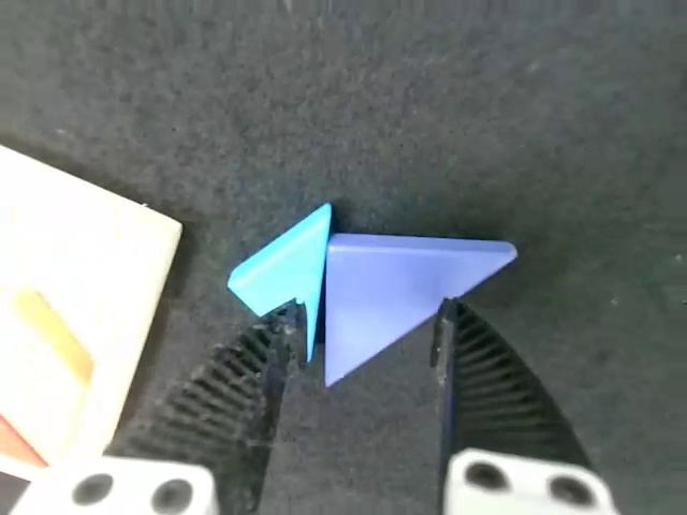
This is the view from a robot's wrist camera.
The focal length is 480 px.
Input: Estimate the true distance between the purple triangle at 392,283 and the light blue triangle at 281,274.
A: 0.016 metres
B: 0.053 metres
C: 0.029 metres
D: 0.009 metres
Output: C: 0.029 metres
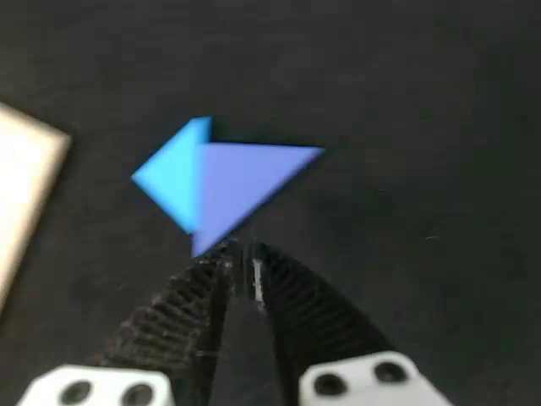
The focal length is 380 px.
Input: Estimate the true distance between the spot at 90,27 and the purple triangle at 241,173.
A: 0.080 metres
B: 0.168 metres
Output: A: 0.080 metres
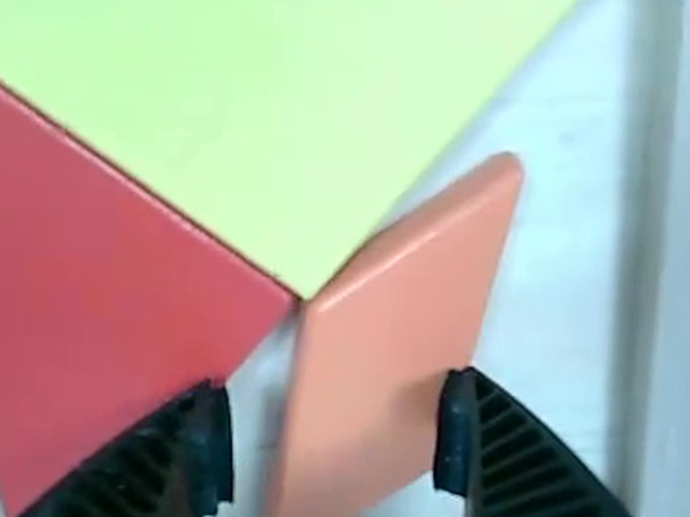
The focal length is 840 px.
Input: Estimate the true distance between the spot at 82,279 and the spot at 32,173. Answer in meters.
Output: 0.017 metres.
